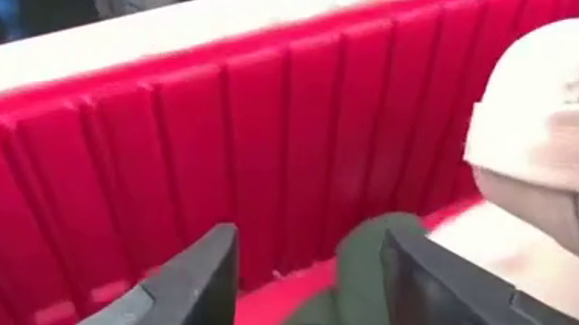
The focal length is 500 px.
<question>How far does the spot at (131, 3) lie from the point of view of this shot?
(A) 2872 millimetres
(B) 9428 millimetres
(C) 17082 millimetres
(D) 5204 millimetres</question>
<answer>A</answer>
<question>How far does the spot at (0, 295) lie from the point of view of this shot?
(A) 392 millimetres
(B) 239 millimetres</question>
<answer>B</answer>
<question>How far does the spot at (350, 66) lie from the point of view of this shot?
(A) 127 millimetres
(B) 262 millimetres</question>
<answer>B</answer>
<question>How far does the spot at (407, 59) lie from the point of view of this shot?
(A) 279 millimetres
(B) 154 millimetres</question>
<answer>A</answer>
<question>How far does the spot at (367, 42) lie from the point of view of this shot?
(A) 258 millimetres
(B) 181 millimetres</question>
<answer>A</answer>
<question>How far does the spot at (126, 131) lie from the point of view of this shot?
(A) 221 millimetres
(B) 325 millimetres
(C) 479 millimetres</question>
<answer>A</answer>
